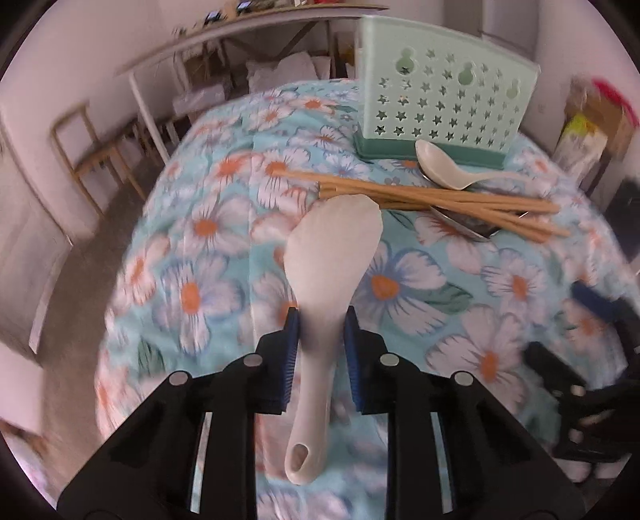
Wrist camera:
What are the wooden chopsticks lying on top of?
They are lying on the floral cloth, across a metal spoon.
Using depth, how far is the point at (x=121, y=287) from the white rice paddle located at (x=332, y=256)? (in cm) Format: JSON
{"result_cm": 17.1}
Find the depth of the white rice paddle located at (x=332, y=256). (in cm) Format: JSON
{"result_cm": 14.0}
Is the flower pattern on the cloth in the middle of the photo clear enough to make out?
Yes, the scene is brightly lit and the individual petals can be made out.
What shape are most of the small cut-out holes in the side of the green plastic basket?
Star-shaped
